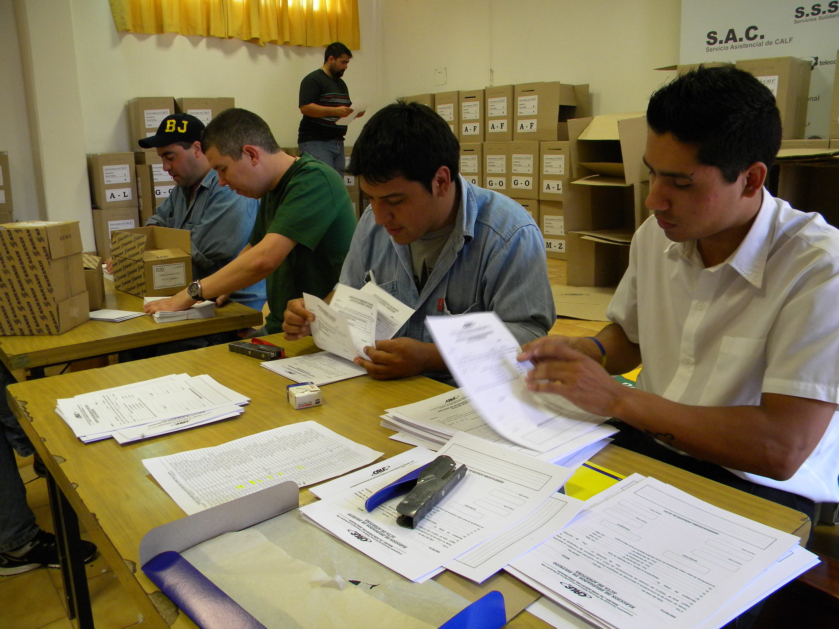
How far does the paper with yellow highlighter marks at pixel [257, 464] lie from the point of view of this shot?
around 1.13m
How far is the paper held in hand at pixel [504, 382] located from the pile of documents on table at pixel [467, 419]?
around 0.09m
What's the distance between the stapler at pixel [419, 490] and the surface at [665, 106]?
around 0.60m
Please compute the straight-line distance between the surface at [378, 374] and the paper with yellow highlighter marks at pixel [257, 464].
around 0.34m
Order the stapler at pixel [419, 490] and the paper held in hand at pixel [504, 382] by distance to the camera: which is closest?
the stapler
What's the camera's distance to the pile of documents on table at pixel [467, 419]?
around 1.24m
I need to know which of the surface at [678, 135] and the surface at [378, 374] is farther from the camera.
the surface at [378, 374]
